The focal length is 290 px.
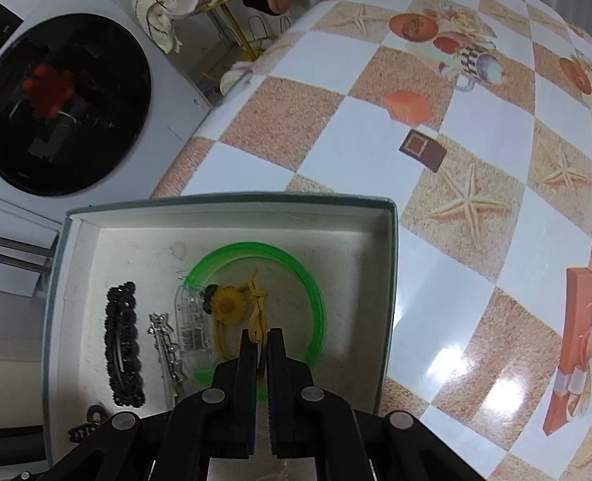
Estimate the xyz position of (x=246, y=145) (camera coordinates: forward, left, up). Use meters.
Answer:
(0.178, 0.031, 0.062)

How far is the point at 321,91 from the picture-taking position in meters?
0.18

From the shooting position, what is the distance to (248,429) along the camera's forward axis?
66 millimetres

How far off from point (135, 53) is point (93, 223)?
70.2 centimetres

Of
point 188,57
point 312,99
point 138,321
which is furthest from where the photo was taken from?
point 188,57

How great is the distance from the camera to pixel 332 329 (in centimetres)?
13.2

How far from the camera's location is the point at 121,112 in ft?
2.11

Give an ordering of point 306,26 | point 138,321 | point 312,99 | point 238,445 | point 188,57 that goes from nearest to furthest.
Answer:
point 238,445 → point 138,321 → point 312,99 → point 306,26 → point 188,57

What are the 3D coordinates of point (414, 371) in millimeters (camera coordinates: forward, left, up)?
(120, -59, -60)

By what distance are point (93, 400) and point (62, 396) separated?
29 mm

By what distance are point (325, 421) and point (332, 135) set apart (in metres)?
0.15

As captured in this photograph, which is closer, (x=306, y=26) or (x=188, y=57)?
(x=306, y=26)

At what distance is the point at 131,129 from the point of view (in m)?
0.70

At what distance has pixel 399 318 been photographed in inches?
5.11

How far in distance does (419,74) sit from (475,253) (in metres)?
0.13

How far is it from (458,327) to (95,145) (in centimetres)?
85.4

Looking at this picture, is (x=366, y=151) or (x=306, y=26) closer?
(x=366, y=151)

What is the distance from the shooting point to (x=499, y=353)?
11.1 centimetres

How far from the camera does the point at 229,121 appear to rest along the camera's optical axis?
0.19 metres

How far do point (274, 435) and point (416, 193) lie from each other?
132mm

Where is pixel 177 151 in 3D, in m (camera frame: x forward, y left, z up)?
(0.911, 0.402, 0.319)

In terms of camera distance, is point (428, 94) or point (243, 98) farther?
point (243, 98)

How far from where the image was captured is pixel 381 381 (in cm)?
9.5
